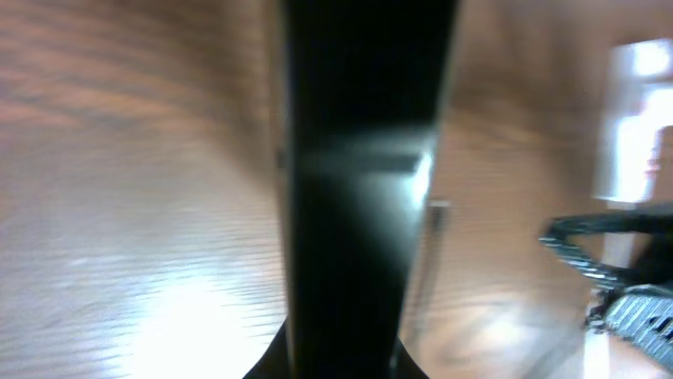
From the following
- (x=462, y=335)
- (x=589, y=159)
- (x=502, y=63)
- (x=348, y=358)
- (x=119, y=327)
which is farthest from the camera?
(x=589, y=159)

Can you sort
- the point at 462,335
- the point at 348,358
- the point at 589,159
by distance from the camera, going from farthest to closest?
the point at 589,159 → the point at 462,335 → the point at 348,358

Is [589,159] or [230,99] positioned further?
[589,159]

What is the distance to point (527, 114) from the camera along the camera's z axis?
382mm

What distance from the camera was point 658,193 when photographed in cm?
57.2

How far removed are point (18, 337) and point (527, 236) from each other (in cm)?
46.7

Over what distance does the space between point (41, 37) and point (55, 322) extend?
0.16 meters

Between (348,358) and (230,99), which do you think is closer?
(348,358)

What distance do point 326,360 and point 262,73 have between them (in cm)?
21.2

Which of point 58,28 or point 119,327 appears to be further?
point 119,327

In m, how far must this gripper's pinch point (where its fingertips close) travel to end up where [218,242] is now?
0.16

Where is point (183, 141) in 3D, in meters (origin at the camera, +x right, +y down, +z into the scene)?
(-0.099, -0.031, 0.217)

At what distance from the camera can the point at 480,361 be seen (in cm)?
40.3

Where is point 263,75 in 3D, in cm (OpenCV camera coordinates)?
(-5.2, -7.9, 23.5)

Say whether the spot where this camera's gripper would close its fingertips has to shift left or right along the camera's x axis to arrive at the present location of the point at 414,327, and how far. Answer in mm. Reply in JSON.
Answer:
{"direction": "right", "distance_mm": 77}

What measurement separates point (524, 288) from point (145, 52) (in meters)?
0.46

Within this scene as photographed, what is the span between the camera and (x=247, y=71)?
0.23 meters

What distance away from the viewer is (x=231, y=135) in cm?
23.1

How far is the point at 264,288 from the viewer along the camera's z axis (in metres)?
0.26

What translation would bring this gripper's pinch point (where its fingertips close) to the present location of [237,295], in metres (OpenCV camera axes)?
(-0.074, 0.043, 0.154)

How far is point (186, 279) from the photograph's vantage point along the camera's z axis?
0.755ft

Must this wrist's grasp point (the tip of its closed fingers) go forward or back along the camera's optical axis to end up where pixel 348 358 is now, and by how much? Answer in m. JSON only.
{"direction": "back", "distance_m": 0.033}

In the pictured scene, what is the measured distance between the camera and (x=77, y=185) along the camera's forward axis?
0.636 feet

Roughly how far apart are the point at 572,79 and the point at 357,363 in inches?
19.00

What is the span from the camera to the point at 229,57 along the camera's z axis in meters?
0.22

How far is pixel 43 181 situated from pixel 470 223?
1.149 ft

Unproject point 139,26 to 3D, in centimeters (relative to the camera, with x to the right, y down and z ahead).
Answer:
(-11.7, -9.5, 19.7)
